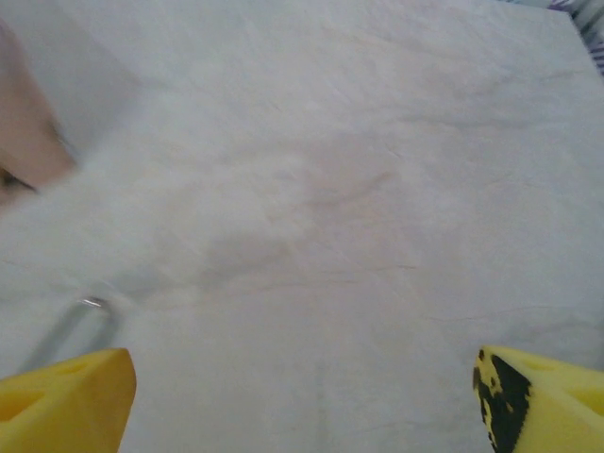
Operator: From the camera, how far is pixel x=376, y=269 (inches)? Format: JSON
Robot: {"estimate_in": 8.8}
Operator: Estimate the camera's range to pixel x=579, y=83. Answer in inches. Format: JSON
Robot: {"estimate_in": 13.8}
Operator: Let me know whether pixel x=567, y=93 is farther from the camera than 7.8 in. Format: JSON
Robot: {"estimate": true}
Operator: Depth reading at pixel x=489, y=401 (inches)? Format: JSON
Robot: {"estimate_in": 3.5}
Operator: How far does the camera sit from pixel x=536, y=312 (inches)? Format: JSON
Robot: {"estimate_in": 9.0}
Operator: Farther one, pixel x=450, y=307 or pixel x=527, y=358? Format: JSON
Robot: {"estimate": "pixel x=450, y=307"}
